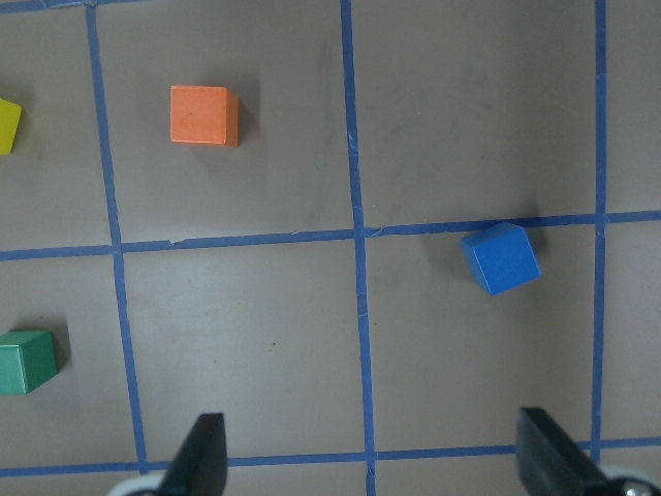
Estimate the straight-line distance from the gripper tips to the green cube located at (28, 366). 0.430 m
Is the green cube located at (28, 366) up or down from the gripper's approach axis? down
